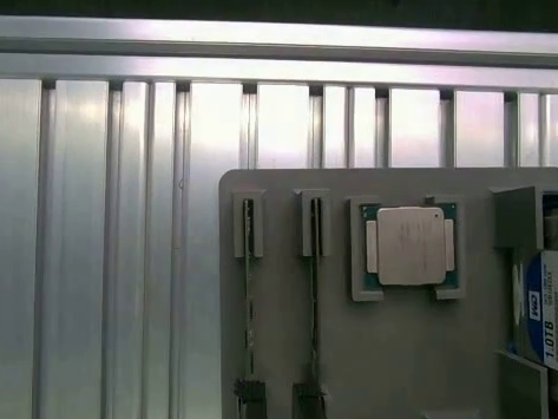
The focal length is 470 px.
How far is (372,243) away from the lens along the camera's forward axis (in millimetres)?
259

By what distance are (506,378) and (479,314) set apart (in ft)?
0.12

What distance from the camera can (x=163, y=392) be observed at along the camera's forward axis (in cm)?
26.4

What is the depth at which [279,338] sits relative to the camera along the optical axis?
0.26 m

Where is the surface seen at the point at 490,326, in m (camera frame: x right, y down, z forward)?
(0.123, 0.068, 0.273)

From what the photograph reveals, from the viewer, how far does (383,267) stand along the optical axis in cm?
25.7

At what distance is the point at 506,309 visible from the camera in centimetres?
27.5

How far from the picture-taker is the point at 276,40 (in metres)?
0.28

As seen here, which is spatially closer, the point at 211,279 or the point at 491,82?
the point at 211,279

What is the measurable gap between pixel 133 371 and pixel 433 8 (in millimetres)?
1208

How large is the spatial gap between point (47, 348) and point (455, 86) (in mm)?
290

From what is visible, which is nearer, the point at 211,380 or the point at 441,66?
the point at 211,380

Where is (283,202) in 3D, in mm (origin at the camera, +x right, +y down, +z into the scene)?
(2, -4, 269)

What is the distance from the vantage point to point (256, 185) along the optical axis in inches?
10.57

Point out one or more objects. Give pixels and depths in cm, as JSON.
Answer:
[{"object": "square silver processor", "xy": [407, 246], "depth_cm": 25.9}, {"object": "grey holder", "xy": [409, 358], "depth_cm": 26.9}]

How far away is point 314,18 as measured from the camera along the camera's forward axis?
1165 mm

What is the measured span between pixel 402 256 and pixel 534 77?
14.4cm

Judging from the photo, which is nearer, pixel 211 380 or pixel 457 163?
pixel 211 380
